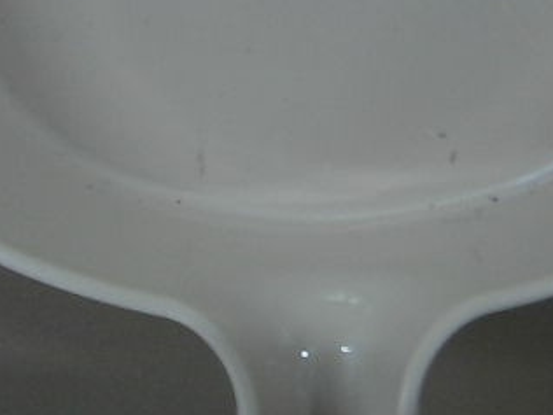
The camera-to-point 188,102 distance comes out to 7.9 inches.
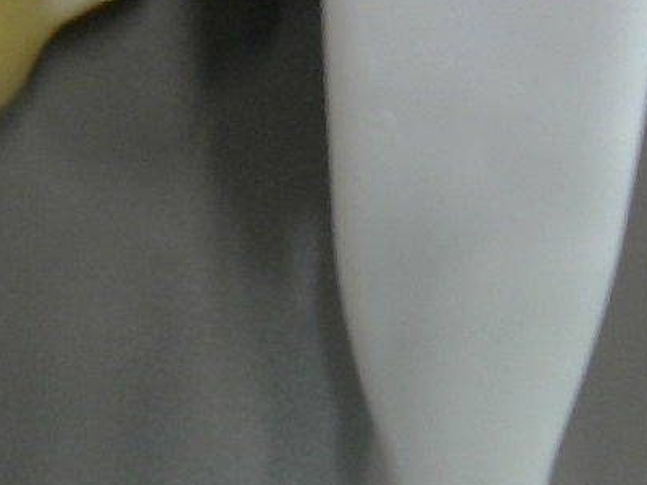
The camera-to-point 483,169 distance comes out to 4.1 inches.
